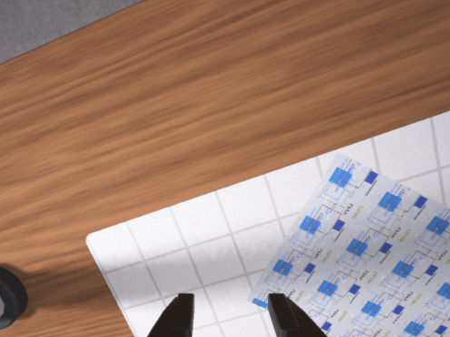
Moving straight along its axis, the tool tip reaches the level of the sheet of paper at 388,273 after 0.187 m.
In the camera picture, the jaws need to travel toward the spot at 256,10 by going up.
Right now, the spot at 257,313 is 0.254 m from the gripper tips.
